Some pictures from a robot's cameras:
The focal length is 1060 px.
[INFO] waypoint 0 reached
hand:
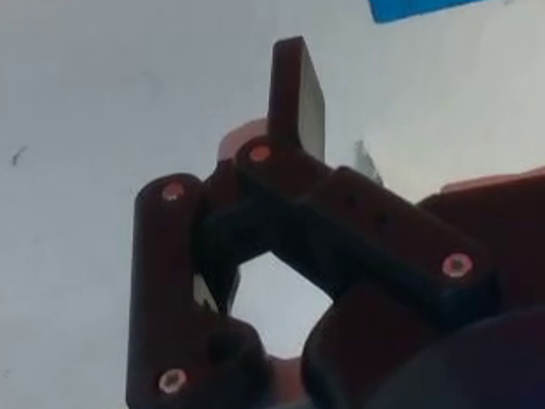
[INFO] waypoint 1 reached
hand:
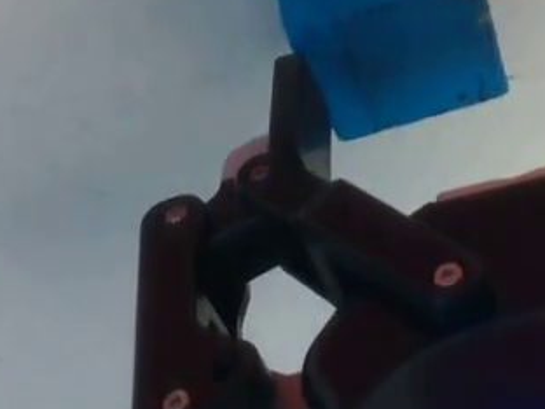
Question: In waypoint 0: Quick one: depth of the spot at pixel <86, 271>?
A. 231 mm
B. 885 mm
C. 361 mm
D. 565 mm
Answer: D.

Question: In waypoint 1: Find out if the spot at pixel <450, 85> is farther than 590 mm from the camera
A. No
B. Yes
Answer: A.

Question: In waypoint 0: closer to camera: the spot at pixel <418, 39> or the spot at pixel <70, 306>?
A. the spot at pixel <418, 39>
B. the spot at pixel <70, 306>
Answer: A.

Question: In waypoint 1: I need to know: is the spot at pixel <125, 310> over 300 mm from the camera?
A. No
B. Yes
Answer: B.

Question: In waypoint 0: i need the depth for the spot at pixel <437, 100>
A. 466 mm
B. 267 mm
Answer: A.

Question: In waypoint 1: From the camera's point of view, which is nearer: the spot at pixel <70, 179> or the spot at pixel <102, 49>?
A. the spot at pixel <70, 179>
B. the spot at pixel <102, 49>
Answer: B.

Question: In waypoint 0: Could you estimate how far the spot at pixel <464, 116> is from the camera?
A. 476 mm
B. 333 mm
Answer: A.

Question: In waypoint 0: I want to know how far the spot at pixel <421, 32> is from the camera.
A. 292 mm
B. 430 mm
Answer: B.

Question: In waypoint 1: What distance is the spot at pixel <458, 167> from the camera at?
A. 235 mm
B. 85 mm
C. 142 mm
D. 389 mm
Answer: D.

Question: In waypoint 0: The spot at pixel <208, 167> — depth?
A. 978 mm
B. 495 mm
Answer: B.

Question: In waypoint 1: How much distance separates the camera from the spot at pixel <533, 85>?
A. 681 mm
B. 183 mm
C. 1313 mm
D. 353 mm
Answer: D.

